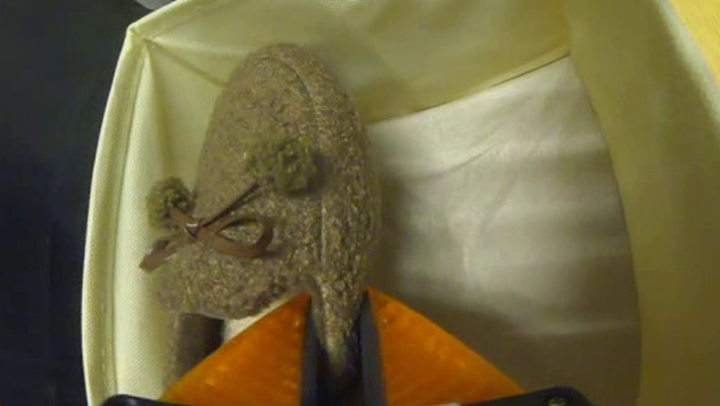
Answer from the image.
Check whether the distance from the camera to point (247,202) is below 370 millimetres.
yes

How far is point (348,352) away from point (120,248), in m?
around 0.098 metres

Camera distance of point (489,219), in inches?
around 9.3 inches

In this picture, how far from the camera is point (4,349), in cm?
around 49.4 centimetres

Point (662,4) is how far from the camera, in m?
around 0.073 metres

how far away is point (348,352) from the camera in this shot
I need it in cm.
around 11.6 centimetres

